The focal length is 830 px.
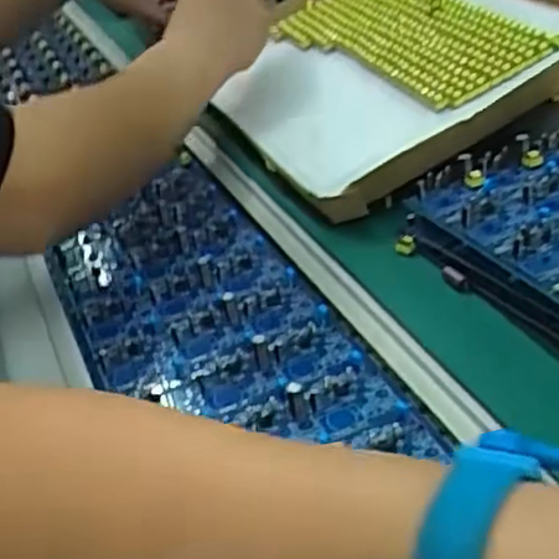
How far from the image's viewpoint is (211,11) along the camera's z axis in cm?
70.5

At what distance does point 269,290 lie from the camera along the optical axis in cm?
51.1

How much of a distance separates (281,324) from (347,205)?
0.310 feet

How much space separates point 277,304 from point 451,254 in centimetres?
10.8

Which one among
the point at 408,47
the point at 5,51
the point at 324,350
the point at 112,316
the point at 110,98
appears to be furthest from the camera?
the point at 5,51

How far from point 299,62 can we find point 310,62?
0.053 feet

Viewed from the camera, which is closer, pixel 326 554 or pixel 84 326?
pixel 326 554

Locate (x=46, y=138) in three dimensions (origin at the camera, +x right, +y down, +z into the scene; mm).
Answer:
(-157, -96, 589)

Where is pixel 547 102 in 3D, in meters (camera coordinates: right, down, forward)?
(0.175, -0.116, 0.537)

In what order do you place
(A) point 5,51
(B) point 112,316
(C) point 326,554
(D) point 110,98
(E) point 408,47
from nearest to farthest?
(C) point 326,554 → (B) point 112,316 → (D) point 110,98 → (E) point 408,47 → (A) point 5,51

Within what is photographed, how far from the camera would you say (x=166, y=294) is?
53.3cm

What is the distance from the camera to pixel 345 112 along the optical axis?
0.626 metres

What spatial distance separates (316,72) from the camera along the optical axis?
2.298 ft

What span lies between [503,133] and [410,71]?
5.02 inches

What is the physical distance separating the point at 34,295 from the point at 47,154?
0.106m

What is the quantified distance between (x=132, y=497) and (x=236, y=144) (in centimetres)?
43.1

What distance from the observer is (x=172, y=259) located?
1.859 feet

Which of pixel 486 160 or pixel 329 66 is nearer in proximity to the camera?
pixel 486 160

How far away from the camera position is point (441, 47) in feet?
2.123

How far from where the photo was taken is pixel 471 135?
545mm

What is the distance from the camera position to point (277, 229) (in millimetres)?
579

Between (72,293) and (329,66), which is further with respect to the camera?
(329,66)

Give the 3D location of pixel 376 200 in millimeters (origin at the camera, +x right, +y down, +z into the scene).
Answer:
(63, -52, 542)
